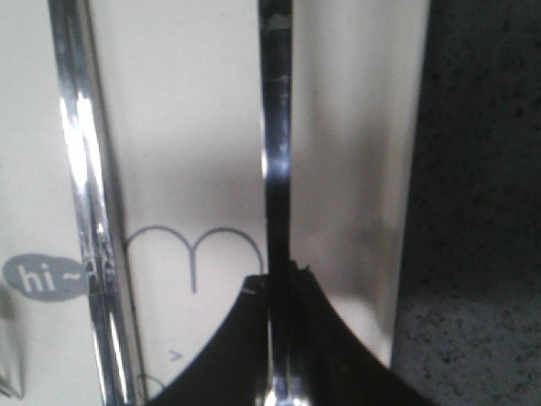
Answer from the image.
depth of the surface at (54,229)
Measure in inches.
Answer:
5.8
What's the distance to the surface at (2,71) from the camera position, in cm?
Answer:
13.1
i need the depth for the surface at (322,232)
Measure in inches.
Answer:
5.4
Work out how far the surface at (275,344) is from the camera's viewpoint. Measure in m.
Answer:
0.113
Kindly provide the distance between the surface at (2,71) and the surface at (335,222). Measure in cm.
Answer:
10.7
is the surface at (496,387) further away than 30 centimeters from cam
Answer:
No.
